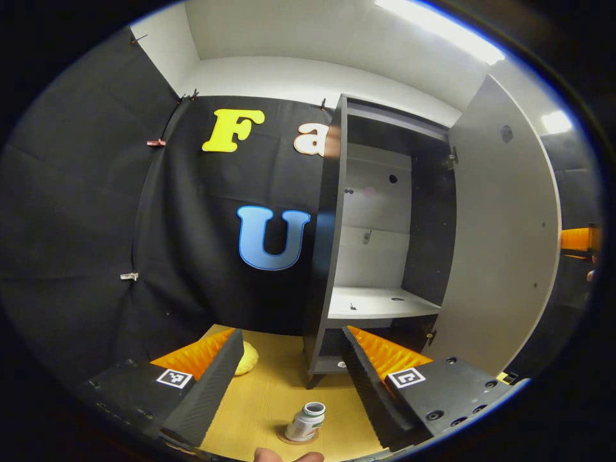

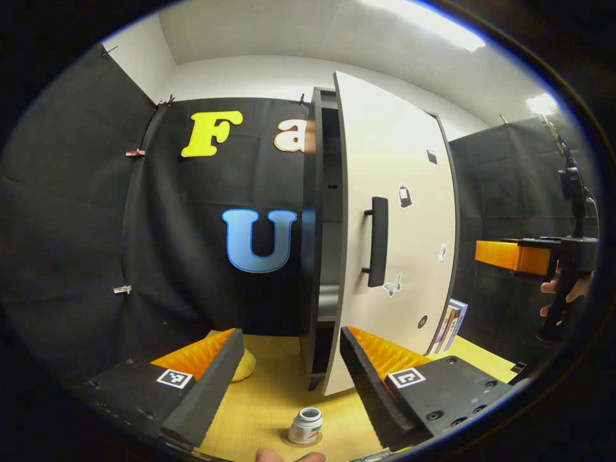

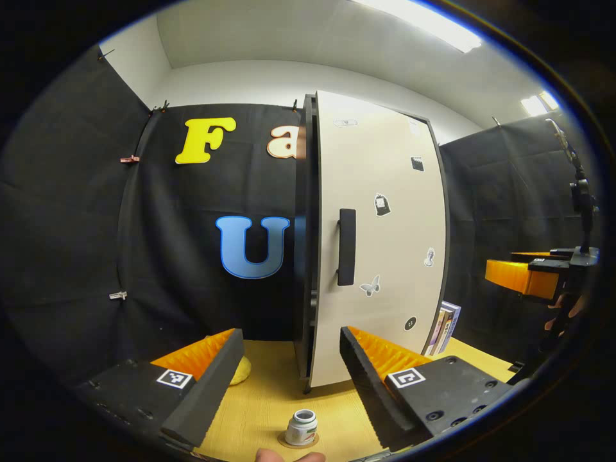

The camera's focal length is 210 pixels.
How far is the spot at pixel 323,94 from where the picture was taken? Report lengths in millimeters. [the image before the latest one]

It's about 437 millimetres away.

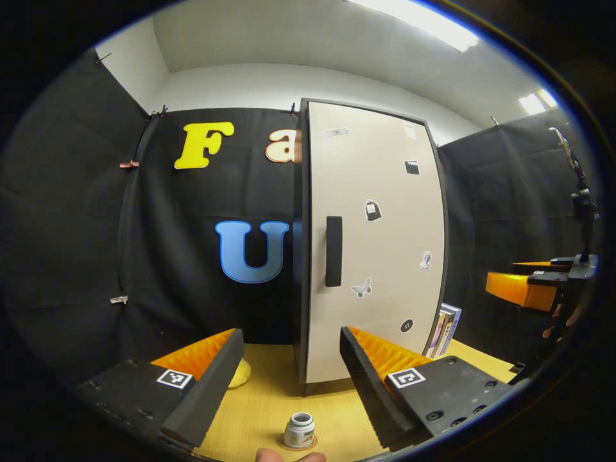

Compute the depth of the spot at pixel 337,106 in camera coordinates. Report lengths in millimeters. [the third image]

The depth is 382 millimetres.

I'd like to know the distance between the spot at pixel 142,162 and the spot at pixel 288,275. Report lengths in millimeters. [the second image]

About 901 millimetres, straight-line.

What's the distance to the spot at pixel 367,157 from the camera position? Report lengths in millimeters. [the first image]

737 millimetres.

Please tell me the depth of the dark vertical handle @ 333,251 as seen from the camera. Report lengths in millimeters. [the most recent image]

I'd say 401 millimetres.

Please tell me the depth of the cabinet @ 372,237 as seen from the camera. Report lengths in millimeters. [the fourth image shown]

It's about 423 millimetres away.

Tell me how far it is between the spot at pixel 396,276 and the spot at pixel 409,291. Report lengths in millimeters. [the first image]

The distance is about 92 millimetres.

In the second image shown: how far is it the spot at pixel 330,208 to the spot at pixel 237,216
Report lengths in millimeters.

Around 386 millimetres, point to point.

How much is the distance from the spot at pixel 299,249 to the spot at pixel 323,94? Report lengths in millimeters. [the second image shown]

About 659 millimetres, straight-line.

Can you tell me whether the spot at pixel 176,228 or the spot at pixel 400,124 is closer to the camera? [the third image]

Closer: the spot at pixel 400,124

